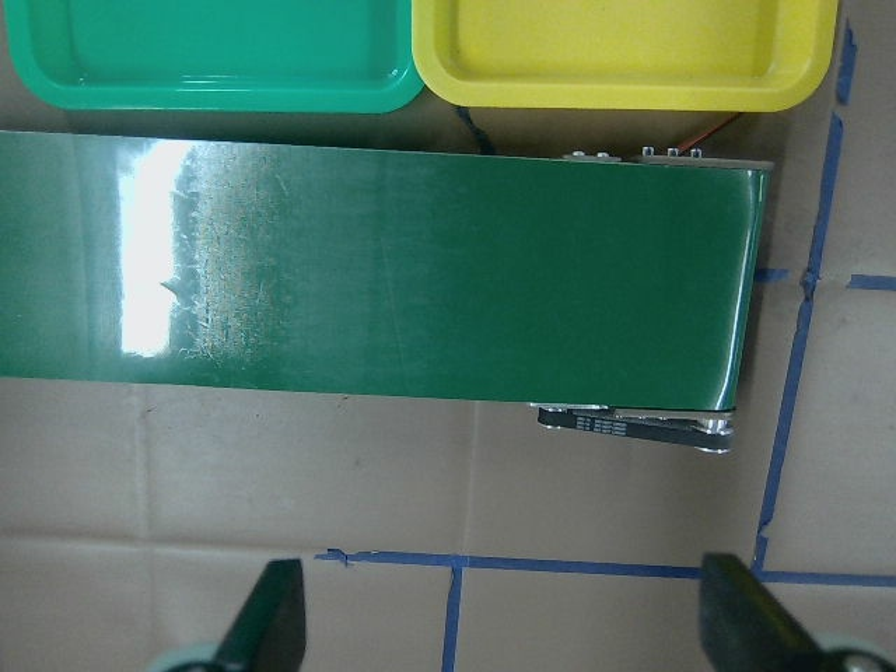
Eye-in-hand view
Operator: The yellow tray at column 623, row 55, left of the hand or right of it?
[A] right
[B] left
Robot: [A]
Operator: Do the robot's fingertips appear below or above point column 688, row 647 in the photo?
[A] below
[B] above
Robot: [B]
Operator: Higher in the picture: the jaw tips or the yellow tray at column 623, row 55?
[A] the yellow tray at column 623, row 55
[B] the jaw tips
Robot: [A]
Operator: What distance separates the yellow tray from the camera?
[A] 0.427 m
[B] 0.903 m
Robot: [A]
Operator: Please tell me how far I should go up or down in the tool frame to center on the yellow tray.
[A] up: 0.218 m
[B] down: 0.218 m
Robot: [A]
